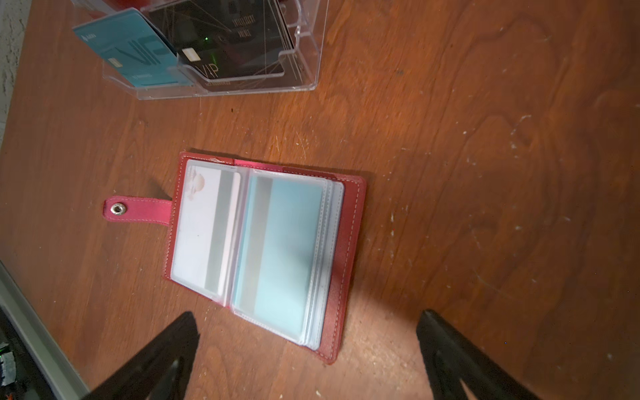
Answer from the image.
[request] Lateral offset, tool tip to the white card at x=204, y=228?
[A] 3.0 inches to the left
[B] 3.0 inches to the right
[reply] A
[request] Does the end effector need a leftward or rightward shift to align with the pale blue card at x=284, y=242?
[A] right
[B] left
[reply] B
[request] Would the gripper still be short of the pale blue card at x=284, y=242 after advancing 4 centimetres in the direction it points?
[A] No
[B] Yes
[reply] B
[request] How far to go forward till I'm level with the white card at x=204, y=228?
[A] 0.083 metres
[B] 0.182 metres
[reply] A
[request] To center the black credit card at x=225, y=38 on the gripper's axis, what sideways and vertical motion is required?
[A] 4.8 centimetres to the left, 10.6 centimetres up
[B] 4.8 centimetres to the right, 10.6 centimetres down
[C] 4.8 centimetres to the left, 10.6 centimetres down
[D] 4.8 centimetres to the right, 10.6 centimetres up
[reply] A
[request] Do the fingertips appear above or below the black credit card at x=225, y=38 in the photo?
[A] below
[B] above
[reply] A
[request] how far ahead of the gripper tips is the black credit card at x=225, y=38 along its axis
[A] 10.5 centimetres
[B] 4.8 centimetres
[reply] A
